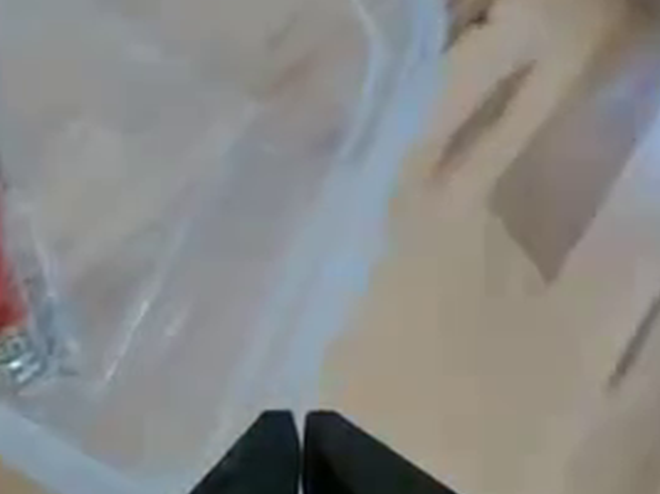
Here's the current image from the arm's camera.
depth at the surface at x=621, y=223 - 0.387 m
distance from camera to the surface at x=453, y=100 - 0.346 m
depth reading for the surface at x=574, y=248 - 0.361 m
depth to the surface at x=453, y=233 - 0.319 m
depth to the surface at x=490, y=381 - 0.306 m
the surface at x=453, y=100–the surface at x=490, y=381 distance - 0.118 m
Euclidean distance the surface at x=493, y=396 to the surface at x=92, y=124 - 0.174 m
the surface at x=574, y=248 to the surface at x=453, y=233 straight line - 0.071 m
